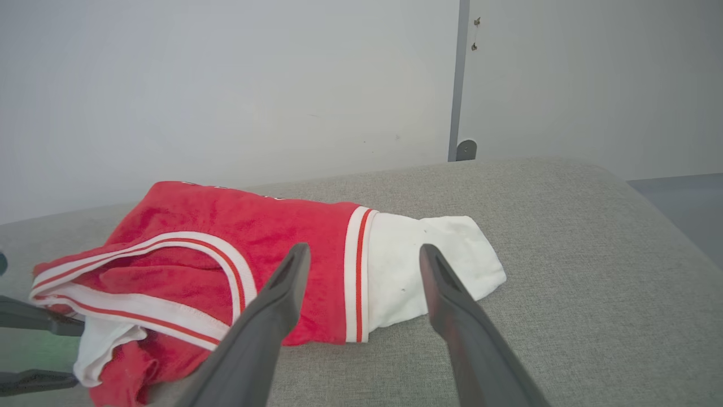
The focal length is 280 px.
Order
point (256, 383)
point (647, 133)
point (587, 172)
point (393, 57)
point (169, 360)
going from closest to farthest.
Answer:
point (256, 383)
point (169, 360)
point (587, 172)
point (393, 57)
point (647, 133)

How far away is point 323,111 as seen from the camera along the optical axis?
19.77 inches

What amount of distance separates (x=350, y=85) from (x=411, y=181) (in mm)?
230

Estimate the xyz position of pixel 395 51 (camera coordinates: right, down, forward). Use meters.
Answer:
(0.055, -0.244, 0.445)

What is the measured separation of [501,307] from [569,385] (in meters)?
0.059

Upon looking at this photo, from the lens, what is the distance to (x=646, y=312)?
0.193 metres

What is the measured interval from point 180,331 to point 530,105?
0.662 meters

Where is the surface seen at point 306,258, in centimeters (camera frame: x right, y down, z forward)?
(-2.0, 2.0, 10.2)

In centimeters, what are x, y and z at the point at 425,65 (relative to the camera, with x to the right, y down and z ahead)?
(10.6, -22.6, 45.8)

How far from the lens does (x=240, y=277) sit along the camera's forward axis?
0.663 feet

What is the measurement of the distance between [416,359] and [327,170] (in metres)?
0.436

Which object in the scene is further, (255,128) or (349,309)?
(255,128)

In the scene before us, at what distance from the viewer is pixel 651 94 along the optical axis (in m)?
0.545

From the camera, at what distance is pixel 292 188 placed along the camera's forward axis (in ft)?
1.239

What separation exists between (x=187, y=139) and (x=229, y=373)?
0.580 meters

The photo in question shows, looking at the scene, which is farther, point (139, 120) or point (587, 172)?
point (139, 120)

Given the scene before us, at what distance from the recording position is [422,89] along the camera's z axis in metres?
0.482

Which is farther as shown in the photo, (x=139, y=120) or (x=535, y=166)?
(x=139, y=120)

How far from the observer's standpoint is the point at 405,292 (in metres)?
0.201

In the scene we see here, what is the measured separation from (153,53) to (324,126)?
29.5 cm

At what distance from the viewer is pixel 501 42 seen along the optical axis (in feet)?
1.613

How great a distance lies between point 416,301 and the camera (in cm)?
20.3

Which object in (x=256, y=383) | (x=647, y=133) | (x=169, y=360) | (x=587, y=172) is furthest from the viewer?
(x=647, y=133)
